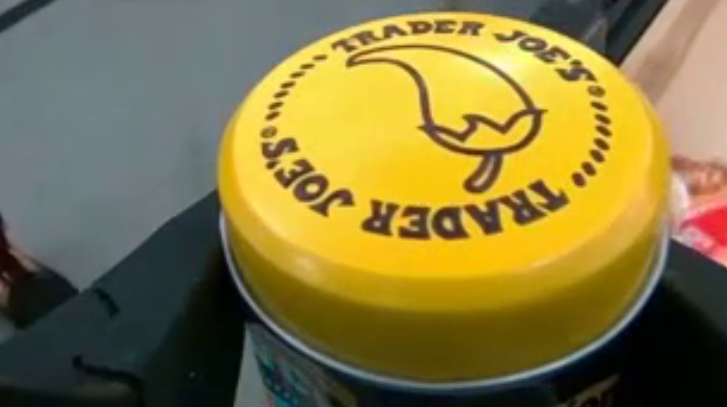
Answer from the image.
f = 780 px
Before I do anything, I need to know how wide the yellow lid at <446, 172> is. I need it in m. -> 0.043 m
